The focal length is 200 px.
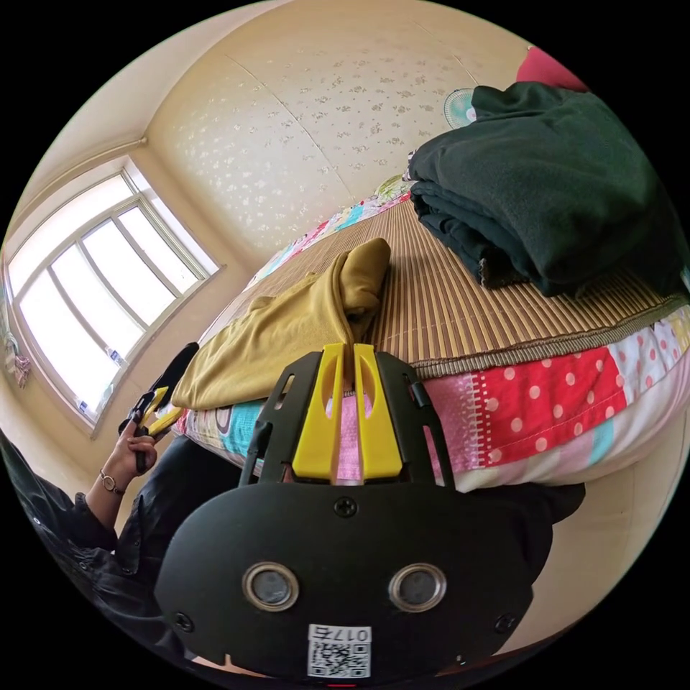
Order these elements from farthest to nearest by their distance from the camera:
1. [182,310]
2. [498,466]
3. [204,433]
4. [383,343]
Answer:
[182,310]
[204,433]
[383,343]
[498,466]

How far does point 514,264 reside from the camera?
0.491ft

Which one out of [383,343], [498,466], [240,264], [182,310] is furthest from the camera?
[240,264]

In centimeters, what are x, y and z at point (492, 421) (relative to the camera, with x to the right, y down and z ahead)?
(11.3, 5.3, 12.1)

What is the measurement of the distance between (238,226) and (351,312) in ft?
8.745

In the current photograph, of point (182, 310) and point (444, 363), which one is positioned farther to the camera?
point (182, 310)

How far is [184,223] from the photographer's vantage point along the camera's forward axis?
1.727 m

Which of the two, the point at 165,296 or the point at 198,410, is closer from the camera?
the point at 198,410

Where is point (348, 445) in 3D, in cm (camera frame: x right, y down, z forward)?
(0.5, 9.3, 18.5)

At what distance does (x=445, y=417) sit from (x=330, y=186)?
7.126 feet

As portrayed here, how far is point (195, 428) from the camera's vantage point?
0.417m

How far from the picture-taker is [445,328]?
0.187 m

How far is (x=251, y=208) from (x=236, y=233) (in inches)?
16.91

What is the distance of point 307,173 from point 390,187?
940 millimetres

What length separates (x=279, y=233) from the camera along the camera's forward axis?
6.713 ft

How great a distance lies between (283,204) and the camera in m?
1.761

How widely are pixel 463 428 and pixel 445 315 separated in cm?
12.0

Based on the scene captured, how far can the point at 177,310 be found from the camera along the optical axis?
1644 mm

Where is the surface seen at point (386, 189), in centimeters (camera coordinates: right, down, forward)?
(31.7, -119.1, 118.5)

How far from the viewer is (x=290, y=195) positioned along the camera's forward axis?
167.9 cm

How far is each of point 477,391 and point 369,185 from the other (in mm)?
2066

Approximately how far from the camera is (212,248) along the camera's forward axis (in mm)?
2039

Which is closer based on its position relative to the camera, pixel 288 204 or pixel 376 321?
pixel 376 321
